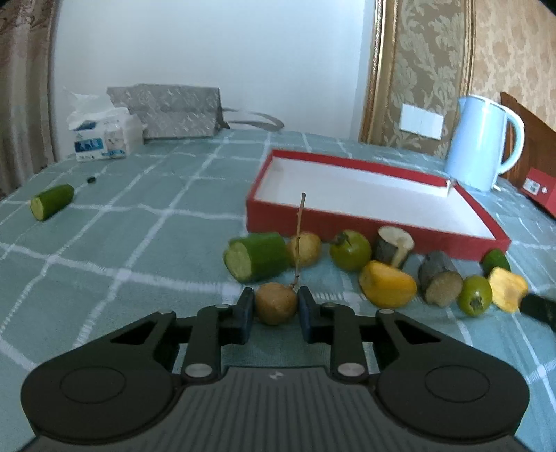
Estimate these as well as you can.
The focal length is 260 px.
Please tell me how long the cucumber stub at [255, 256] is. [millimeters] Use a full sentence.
Along its longest axis, the cucumber stub at [255, 256] measures 48 millimeters.
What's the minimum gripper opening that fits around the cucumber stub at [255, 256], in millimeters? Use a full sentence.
The cucumber stub at [255, 256] measures 33 millimeters across.
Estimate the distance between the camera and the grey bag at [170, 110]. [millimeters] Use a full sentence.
Looking through the camera, the grey bag at [170, 110] is about 515 millimeters away.
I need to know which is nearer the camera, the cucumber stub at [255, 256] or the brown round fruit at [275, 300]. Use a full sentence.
Of the cucumber stub at [255, 256] and the brown round fruit at [275, 300], the shallower in depth is the brown round fruit.
